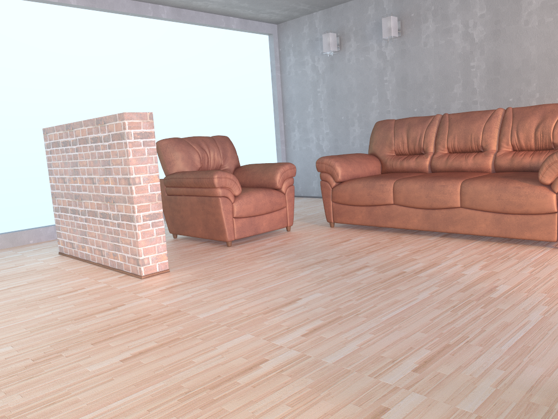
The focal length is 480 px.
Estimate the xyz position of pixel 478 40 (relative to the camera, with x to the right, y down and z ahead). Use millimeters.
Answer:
(2041, -1729, 4953)

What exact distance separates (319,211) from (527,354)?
12.5 ft

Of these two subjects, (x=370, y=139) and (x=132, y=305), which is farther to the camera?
(x=370, y=139)

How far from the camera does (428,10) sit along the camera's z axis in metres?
5.28

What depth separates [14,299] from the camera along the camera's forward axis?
2861 millimetres

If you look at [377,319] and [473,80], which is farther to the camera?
[473,80]

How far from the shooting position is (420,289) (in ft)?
8.26

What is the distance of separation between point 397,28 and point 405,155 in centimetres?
179

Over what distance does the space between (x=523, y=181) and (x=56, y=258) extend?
141 inches

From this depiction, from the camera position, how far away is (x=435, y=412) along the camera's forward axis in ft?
4.62

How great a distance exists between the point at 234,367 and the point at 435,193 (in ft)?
7.83

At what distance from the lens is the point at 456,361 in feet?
5.59

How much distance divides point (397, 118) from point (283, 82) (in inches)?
77.5

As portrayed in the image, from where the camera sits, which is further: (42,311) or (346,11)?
(346,11)

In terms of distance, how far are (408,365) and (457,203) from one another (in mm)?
2105

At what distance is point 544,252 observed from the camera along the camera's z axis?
3.08 meters

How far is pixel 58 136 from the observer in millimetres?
3763

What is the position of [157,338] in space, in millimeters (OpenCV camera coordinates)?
(-531, 562, 2107)

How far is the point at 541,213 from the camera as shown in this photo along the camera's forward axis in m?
3.14

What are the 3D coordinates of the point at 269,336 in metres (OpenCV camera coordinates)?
(-0.04, 0.54, 2.05)

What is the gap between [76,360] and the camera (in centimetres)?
194

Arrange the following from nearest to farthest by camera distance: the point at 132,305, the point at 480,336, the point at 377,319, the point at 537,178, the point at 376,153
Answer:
1. the point at 480,336
2. the point at 377,319
3. the point at 132,305
4. the point at 537,178
5. the point at 376,153

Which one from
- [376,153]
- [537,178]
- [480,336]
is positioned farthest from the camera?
[376,153]
